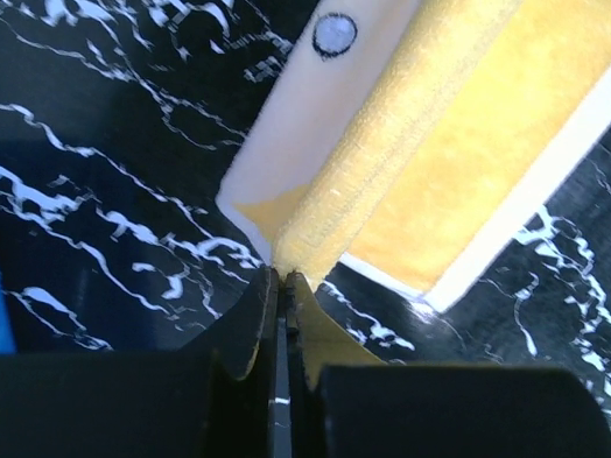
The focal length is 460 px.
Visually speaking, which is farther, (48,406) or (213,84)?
(213,84)

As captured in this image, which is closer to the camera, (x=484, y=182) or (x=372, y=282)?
(x=484, y=182)

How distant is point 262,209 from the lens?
208 millimetres

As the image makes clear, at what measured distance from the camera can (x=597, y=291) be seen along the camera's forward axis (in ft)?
0.81

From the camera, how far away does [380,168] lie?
0.455 ft

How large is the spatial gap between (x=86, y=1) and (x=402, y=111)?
6.55 inches

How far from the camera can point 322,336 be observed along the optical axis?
0.304ft

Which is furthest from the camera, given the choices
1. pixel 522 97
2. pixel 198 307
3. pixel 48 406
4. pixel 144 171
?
pixel 198 307

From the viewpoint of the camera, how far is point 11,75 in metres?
0.22

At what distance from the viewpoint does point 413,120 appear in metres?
0.14

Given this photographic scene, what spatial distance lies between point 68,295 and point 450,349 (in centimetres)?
22.0

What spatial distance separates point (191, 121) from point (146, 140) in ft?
0.08

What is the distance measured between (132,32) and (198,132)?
56 millimetres

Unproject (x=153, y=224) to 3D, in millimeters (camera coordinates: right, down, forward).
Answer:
(-82, -3, 241)

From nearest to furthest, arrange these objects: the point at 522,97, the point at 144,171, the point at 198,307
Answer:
the point at 522,97, the point at 144,171, the point at 198,307

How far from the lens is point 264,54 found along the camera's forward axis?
0.21m

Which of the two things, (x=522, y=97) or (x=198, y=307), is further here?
(x=198, y=307)

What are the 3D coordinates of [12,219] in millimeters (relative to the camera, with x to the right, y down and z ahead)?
(-161, -5, 242)

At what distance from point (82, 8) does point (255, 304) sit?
0.18 meters

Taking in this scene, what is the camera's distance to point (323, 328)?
0.10m

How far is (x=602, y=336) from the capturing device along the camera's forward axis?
0.836 feet

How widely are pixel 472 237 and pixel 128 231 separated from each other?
180 millimetres

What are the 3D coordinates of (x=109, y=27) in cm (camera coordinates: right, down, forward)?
(-9.4, -9.6, 21.1)
